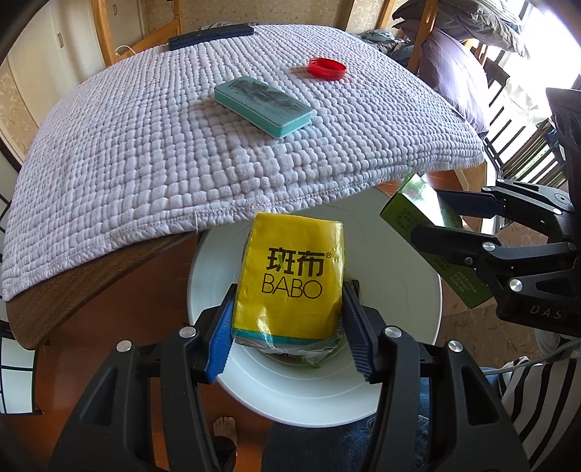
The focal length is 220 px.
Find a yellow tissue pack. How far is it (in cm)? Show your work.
Location: (290, 279)
Endpoints: (238, 281), (342, 287)
Span in pixels = sqrt((342 - 238)^2 + (287 - 281)^2) = 104 px
Actual span: about 5.0 cm
Depth = focal length * actual span / span in pixels = 220 * 5.0 / 104 = 10.6 cm
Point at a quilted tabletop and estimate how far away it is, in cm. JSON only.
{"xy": [145, 152], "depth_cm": 14.3}
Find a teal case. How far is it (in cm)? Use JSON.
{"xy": [263, 105], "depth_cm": 15.3}
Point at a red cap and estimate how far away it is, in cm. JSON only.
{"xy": [326, 68], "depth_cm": 22.3}
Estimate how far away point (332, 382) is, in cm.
23.8
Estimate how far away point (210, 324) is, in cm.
8.1
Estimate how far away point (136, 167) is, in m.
0.136
